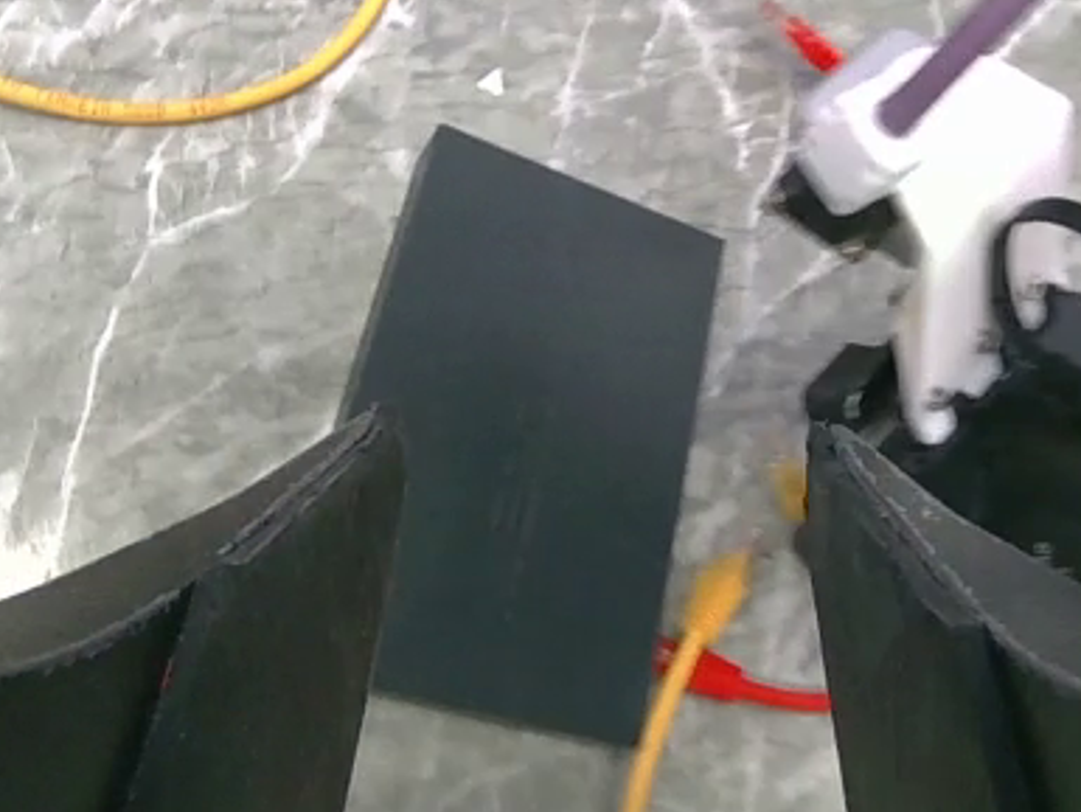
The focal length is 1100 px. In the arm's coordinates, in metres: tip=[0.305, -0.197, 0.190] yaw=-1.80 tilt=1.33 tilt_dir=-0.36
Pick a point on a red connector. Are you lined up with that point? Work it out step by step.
Red connector: pixel (717, 678)
Where the gripper would land, going straight down: (330, 616)
Gap right in the image ≈ 0.111 m
Gap up in the image ≈ -0.010 m
Image right, in the arm's axes = (cos(yaw), sin(yaw)) = (cos(-1.80), sin(-1.80)) = (-0.227, -0.974)
Image up, in the arm's axes = (-sin(yaw), cos(yaw)) = (0.974, -0.227)
Move = gap right × image right + gap up × image up = 0.111 × (-0.227, -0.974) + (-0.010) × (0.974, -0.227) = (-0.035, -0.106) m
Goal = tip + move = (0.305, -0.197) + (-0.035, -0.106) = (0.270, -0.303) m
Length of the move = √((-0.035)² + (-0.106)²) = 0.112 m
Lined up (within 0.02 m)? 0.112 ≥ 0.02, so no
